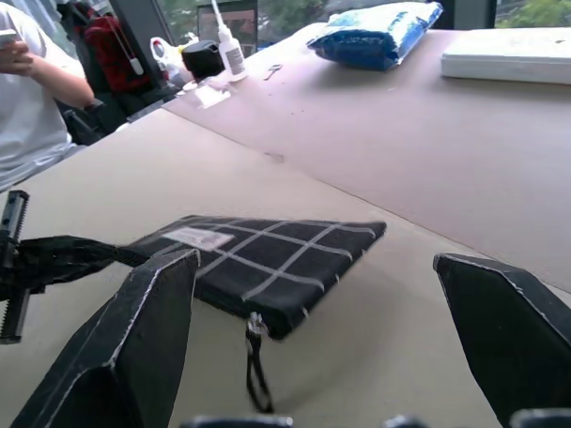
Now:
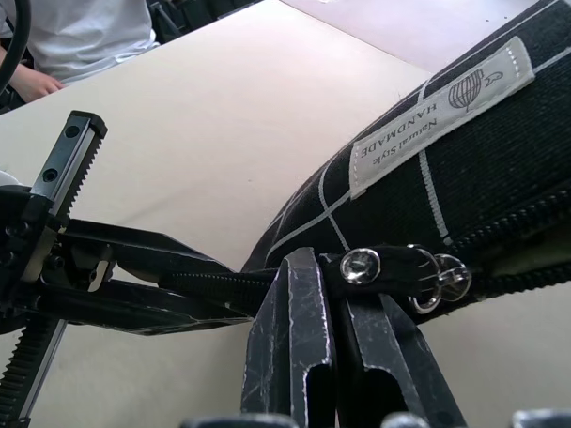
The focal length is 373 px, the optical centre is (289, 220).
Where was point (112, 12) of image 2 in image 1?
[28, 125]
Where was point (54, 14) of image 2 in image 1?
out of view
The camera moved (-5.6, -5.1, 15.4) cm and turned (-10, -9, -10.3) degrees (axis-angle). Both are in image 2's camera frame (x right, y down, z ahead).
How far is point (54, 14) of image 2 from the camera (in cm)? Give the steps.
Match in image 1: out of view, so can't triangulate
Depth ≈ 86.5 cm
